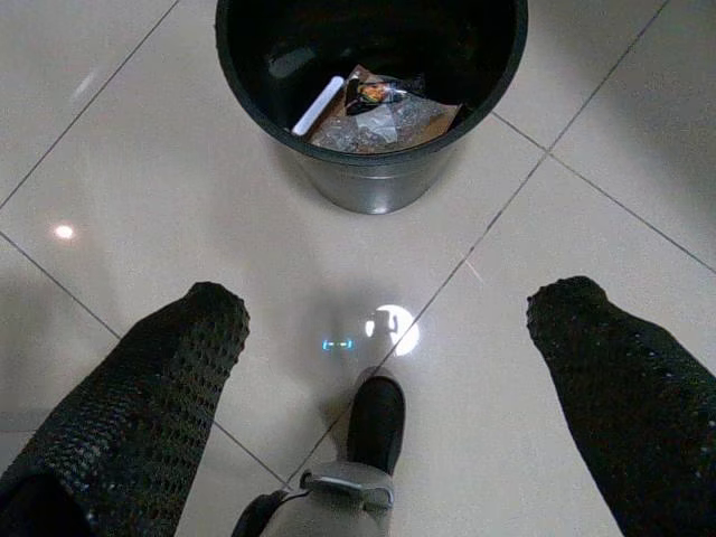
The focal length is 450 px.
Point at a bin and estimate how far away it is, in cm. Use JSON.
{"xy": [282, 47], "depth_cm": 48.2}
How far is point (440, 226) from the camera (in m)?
0.607
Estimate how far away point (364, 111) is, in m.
0.557
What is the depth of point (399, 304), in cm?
60.0
